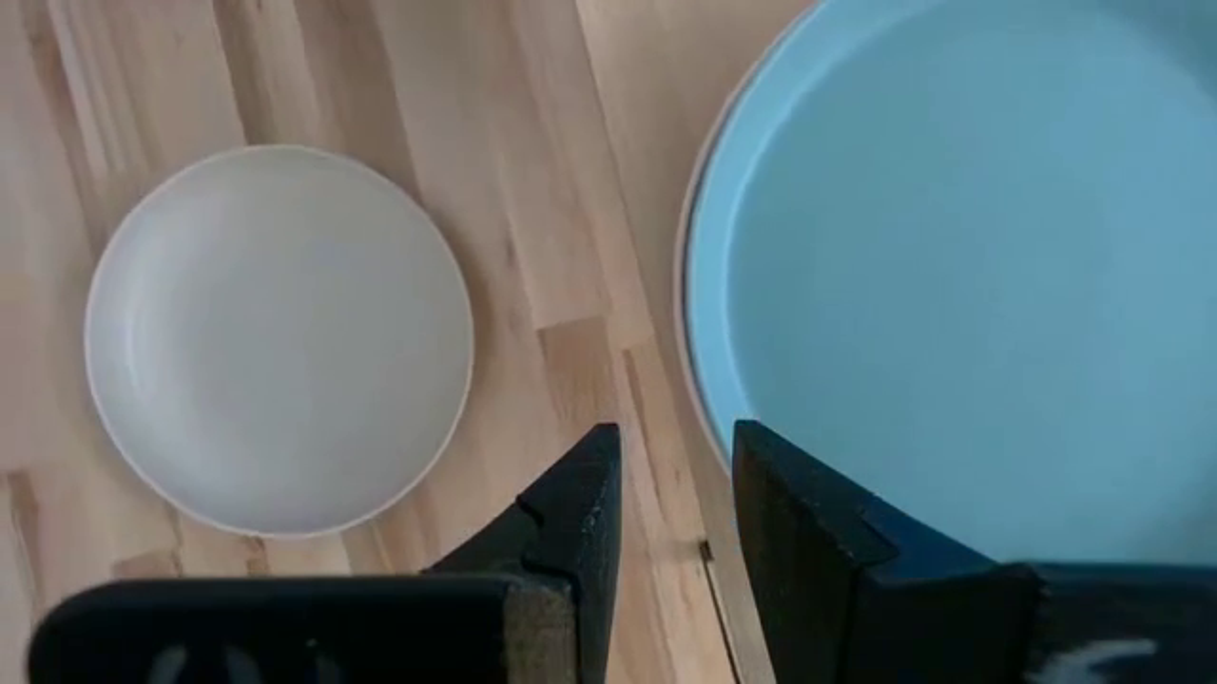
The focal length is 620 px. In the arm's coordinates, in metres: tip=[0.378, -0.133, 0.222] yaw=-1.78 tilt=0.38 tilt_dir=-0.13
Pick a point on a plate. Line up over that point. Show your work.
Plate: pixel (280, 322)
Where the gripper would land: (654, 386)
Gap right in the image: about -0.204 m
Gap up in the image: about 0.035 m
Image right, in the arm's axes = (cos(yaw), sin(yaw)) = (cos(-1.78), sin(-1.78)) = (-0.208, -0.978)
Image up, in the arm's axes = (-sin(yaw), cos(yaw)) = (0.978, -0.208)
Move = gap right * image right + gap up * image up = -0.204 * (-0.208, -0.978) + 0.035 * (0.978, -0.208) = (0.077, 0.192) m
Goal = tip + move = (0.378, -0.133) + (0.077, 0.192) = (0.455, 0.059) m
Distance to move = sqrt(0.077^2 + 0.192^2) = 0.207 m
Lined up to begin with (within 0.02 m)? 0.207 >= 0.02, so no
